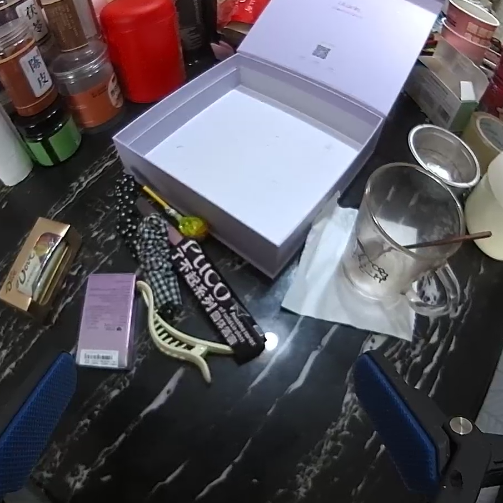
If the robot picked up the gold Dove chocolate box at [39, 267], would it need to carry it left or right to reach the long black box at [220, 294]?
Right
Which side of the image would the gold Dove chocolate box at [39, 267] move toward on its way to the red tin at [142, 47], the left or the right?
Right
Would the long black box at [220, 294] be too wide to fit between fingers spread 1.8 cm apart? Write 1 for yes and 0 for no.
1
Express, in the camera's frame, the shift needed to bring the strainer at [445, 161] to the location of the gold Dove chocolate box at [39, 267]: left/right, up/down, forward/back. Roughly is fine.
Left by 47 cm, down by 13 cm, back by 5 cm
Take the red tin at [142, 47] as the reference point: in the frame, is the small purple box at [107, 322] up or down from it?
Down
Look at the green lollipop: is the gold Dove chocolate box at [39, 267] to its left or its right in the photo?
Left
For the small purple box at [107, 322], the stationary target, which direction must the green lollipop be moved horizontally in the image?
Left
